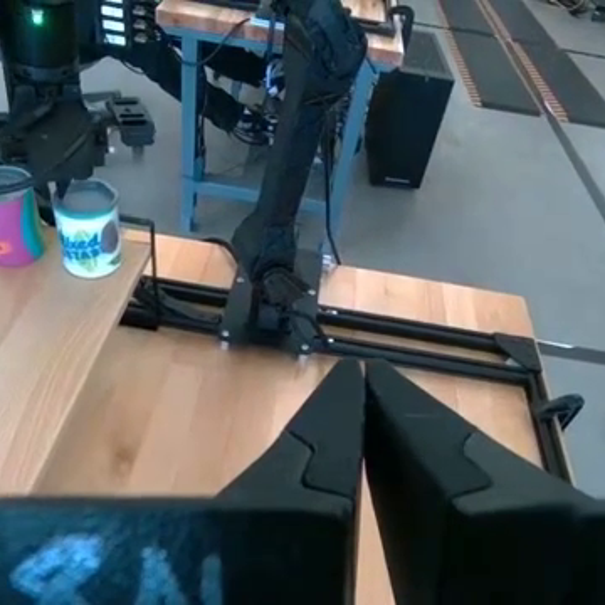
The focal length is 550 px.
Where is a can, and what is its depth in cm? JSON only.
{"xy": [88, 207], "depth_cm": 54.6}
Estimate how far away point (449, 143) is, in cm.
317.7
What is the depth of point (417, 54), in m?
2.55
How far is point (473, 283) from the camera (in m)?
2.28
